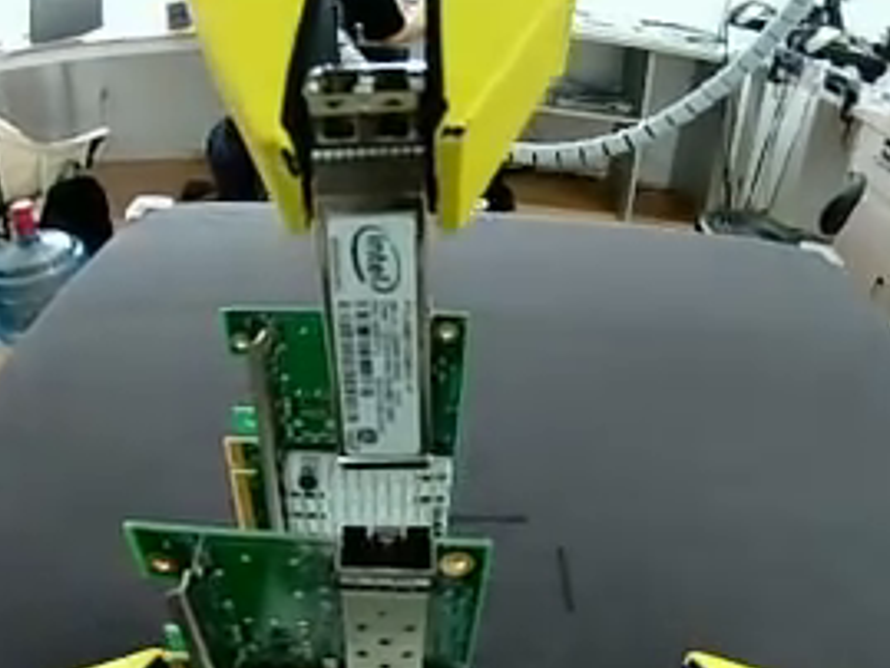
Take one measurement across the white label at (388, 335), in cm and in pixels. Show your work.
Physical span: about 1.5 cm
Edges: (331, 337), (420, 335)
Apparent span = sqrt((420 - 331)^2 + (337 - 335)^2) = 89 px
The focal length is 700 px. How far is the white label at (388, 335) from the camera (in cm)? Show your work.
Depth = focal length * physical span / apparent span = 700 * 1.5 / 89 = 11.8 cm
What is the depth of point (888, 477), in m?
0.35
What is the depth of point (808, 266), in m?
0.58
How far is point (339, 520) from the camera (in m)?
0.21
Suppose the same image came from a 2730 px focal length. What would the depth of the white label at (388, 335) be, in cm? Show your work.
Depth = focal length * physical span / apparent span = 2730 * 1.5 / 89 = 46.0 cm
